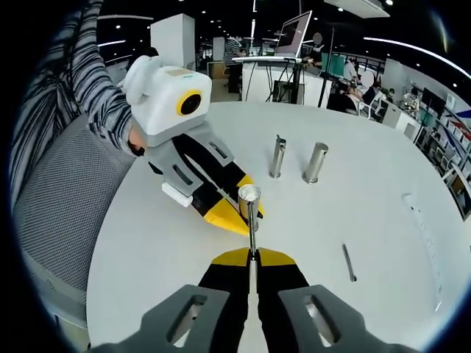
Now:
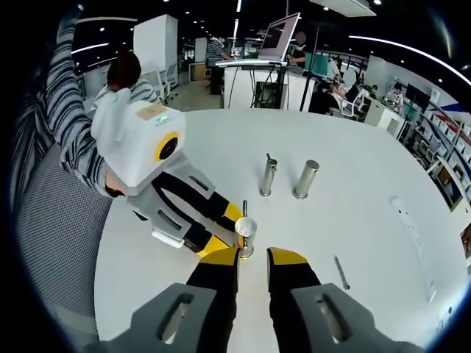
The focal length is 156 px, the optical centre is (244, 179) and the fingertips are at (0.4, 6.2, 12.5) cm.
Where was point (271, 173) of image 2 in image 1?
[281, 153]
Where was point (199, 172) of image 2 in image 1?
[219, 141]
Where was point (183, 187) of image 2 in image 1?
[202, 150]
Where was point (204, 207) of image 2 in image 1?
[220, 173]
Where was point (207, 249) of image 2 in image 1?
[215, 212]
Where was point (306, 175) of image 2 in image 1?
[315, 158]
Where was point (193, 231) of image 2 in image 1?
[203, 190]
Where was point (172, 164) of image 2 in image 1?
[194, 128]
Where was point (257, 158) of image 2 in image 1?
[269, 143]
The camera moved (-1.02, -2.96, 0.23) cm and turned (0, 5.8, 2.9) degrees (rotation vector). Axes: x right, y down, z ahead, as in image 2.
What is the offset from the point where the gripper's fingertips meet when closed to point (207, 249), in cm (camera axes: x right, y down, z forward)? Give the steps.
Match in image 1: (215, 212)
Lens distortion: too large to triangulate
Estimated depth ≈ 13.3 cm
Right of the camera ≈ -3.5 cm
Down from the camera ≈ 6.5 cm
From the fingertips = (right, down, depth) − fingertips = (-3.5, 6.5, 13.3) − (0.4, 6.2, 12.5) = (-3.9, 0.3, 0.8) cm
Between the fingers? maybe
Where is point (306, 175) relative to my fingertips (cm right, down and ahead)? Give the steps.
Match in image 1: (315, 158)
Lens distortion: too large to triangulate
Estimated depth ≈ 20.6 cm
Right of the camera ≈ 8.5 cm
Down from the camera ≈ -0.6 cm
From the fingertips = (right, down, depth) − fingertips = (8.5, -0.6, 20.6) − (0.4, 6.2, 12.5) = (8.1, -6.8, 8.1) cm
Between the fingers? no
